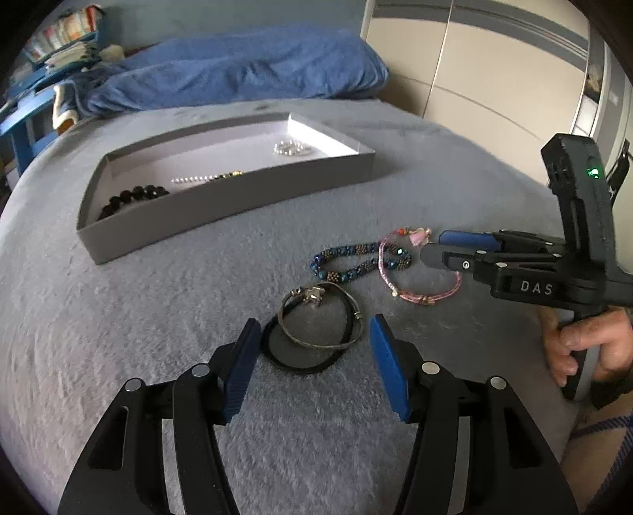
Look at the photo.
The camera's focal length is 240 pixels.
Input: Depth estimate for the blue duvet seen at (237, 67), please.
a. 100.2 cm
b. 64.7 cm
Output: b.
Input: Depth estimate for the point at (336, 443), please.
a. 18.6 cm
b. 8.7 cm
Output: b.
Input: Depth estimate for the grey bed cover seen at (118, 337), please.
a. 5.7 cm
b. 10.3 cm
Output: b.
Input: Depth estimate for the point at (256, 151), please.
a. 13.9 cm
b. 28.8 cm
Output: b.
